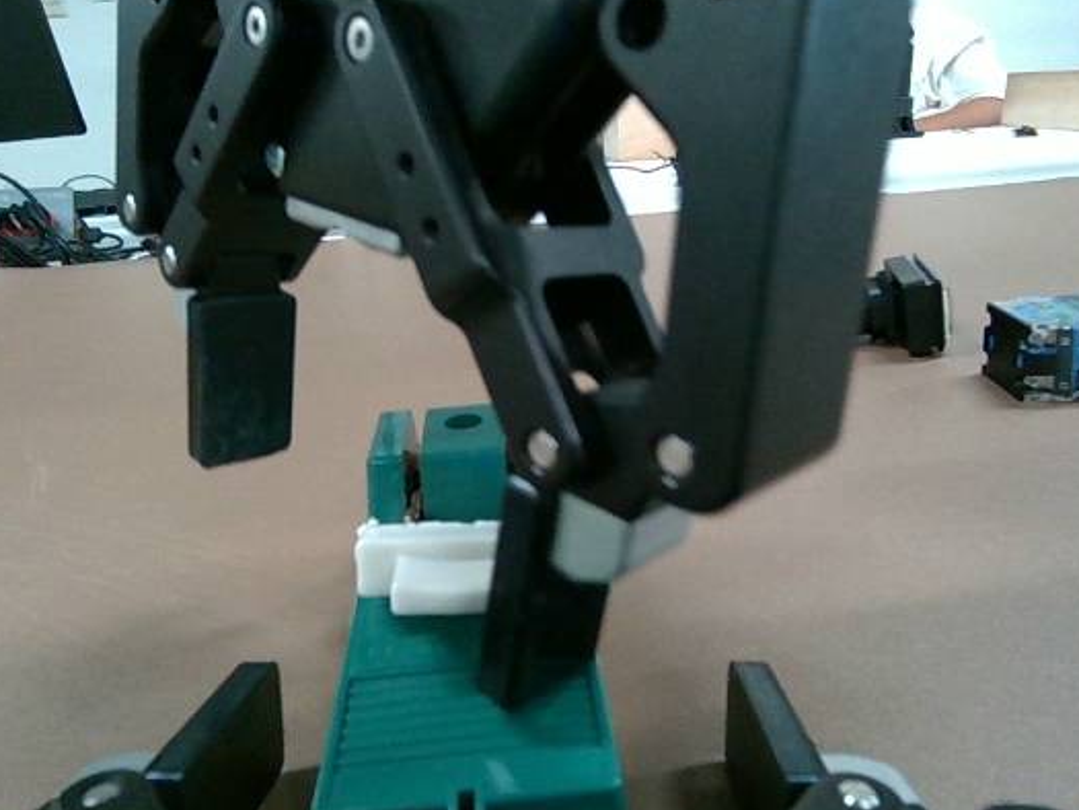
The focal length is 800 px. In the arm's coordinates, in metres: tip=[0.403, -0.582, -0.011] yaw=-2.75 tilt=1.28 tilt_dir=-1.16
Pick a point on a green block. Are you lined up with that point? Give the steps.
Green block: at (461, 457)
Where the gripper would land if lowered straight down: (503, 711)
Offset right in the image ~ -0.006 m
Offset up in the image ~ 0.023 m
Image right, in the arm's axes = (cos(yaw), sin(yaw)) = (cos(-2.75), sin(-2.75)) = (-0.924, -0.382)
Image up, in the arm's axes = (-sin(yaw), cos(yaw)) = (0.382, -0.924)
Move = offset right * image right + offset up * image up = -0.006 * (-0.924, -0.382) + 0.023 * (0.382, -0.924) = (0.014, -0.019) m
New position = tip + move = (0.403, -0.582) + (0.014, -0.019) = (0.417, -0.601) m
Distance to move = sqrt(0.014**2 + (-0.019)**2) = 0.024 m
Lined up (within 0.02 m)? 0.024 >= 0.02, so no
